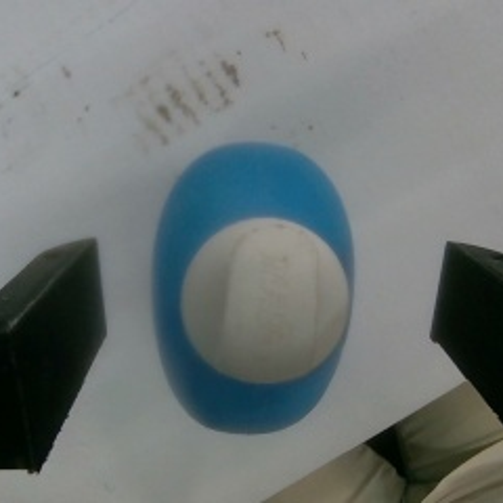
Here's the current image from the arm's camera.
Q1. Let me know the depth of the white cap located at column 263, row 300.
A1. around 3.1 inches

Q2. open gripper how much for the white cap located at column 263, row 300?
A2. around 1.2 inches

